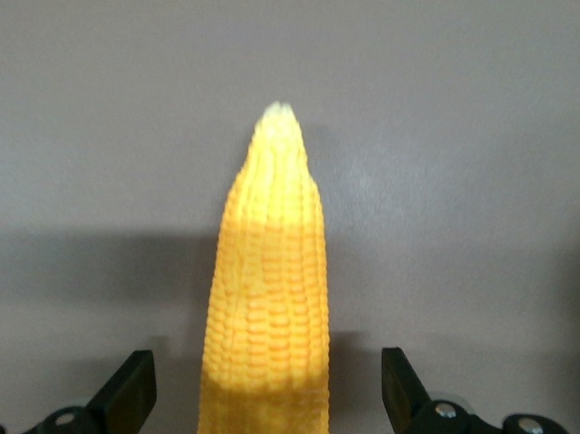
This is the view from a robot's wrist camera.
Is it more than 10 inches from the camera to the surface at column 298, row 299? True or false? False
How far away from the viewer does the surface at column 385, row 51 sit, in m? 0.171 meters.
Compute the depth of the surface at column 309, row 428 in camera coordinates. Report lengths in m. Around 0.136 meters.
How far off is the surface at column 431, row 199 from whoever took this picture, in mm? Estimated at 170 millimeters.
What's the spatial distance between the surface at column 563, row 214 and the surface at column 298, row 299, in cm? About 13.0 centimeters, straight-line.
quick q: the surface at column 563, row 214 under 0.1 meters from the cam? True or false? False
